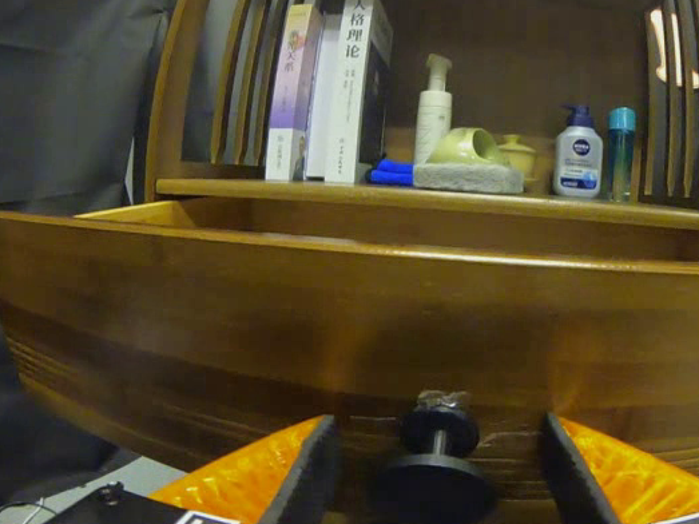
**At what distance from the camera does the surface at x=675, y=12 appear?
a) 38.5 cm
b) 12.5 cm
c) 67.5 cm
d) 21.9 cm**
a

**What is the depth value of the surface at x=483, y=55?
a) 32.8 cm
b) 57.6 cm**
b

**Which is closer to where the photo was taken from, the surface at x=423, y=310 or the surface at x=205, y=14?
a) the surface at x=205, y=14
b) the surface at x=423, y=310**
b

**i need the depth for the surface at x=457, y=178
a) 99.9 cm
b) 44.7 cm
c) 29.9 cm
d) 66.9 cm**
c

